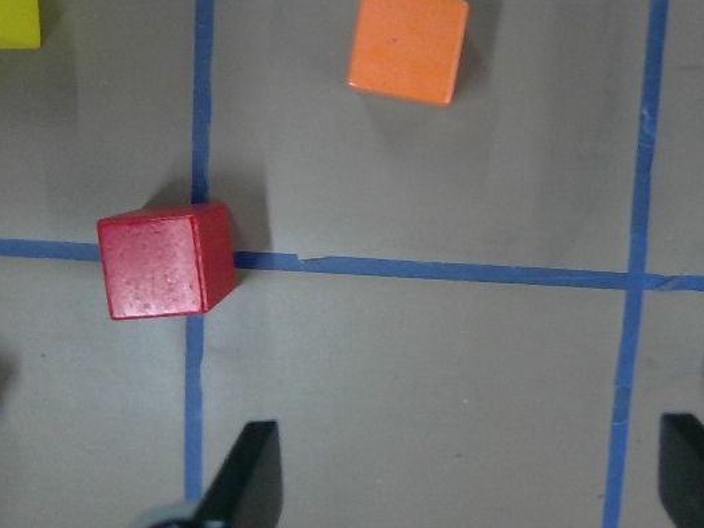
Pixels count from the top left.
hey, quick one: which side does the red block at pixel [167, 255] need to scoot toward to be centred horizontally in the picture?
right
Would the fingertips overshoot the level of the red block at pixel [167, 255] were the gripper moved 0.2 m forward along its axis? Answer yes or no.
yes
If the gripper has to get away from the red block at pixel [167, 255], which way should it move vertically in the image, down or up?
down
